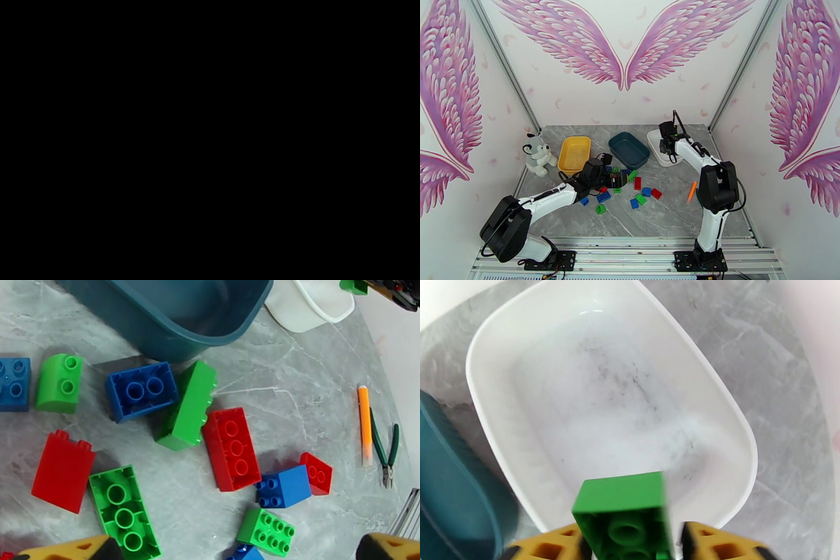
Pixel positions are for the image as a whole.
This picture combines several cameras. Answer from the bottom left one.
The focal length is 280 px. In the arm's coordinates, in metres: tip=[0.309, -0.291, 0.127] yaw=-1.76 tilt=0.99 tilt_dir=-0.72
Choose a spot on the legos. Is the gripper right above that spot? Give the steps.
Legos: at (232, 447)
Where the gripper would land: (149, 529)
Gap right in the image ≈ 0.071 m
Gap up in the image ≈ 0.066 m
Image right, in the arm's axes = (cos(yaw), sin(yaw)) = (cos(-1.76), sin(-1.76)) = (-0.188, -0.982)
Image up, in the arm's axes = (-sin(yaw), cos(yaw)) = (0.982, -0.188)
Move = gap right · image right + gap up · image up = 0.071 · (-0.188, -0.982) + 0.066 · (0.982, -0.188) = (0.051, -0.082) m
Target = tip + move = (0.309, -0.291) + (0.051, -0.082) = (0.360, -0.373) m
Distance to move = √(0.051² + (-0.082)²) = 0.097 m
Lined up (within 0.02 m)? 0.097 ≥ 0.02, so no
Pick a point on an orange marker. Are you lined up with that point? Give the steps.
Orange marker: at (365, 424)
Where the gripper would land: (149, 529)
Gap right in the image ≈ 0.327 m
Gap up in the image ≈ 0.135 m
Image right, in the arm's axes = (cos(yaw), sin(yaw)) = (cos(-1.76), sin(-1.76)) = (-0.188, -0.982)
Image up, in the arm's axes = (-sin(yaw), cos(yaw)) = (0.982, -0.188)
Move = gap right · image right + gap up · image up = 0.327 · (-0.188, -0.982) + 0.135 · (0.982, -0.188) = (0.071, -0.346) m
Target = tip + move = (0.309, -0.291) + (0.071, -0.346) = (0.380, -0.637) m
Distance to move = √(0.071² + (-0.346)²) = 0.353 m
Lined up (within 0.02 m)? 0.353 ≥ 0.02, so no
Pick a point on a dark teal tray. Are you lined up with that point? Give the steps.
Dark teal tray: at (149, 340)
Where the gripper would land: (149, 529)
Gap right in the image ≈ -0.016 m
Gap up in the image ≈ 0.127 m
Image right, in the arm's axes = (cos(yaw), sin(yaw)) = (cos(-1.76), sin(-1.76)) = (-0.188, -0.982)
Image up, in the arm's axes = (-sin(yaw), cos(yaw)) = (0.982, -0.188)
Move = gap right · image right + gap up · image up = -0.016 · (-0.188, -0.982) + 0.127 · (0.982, -0.188) = (0.128, -0.008) m
Target = tip + move = (0.309, -0.291) + (0.128, -0.008) = (0.437, -0.299) m
Distance to move = √(0.128² + (-0.008)²) = 0.128 m
Lined up (within 0.02 m)? 0.128 ≥ 0.02, so no
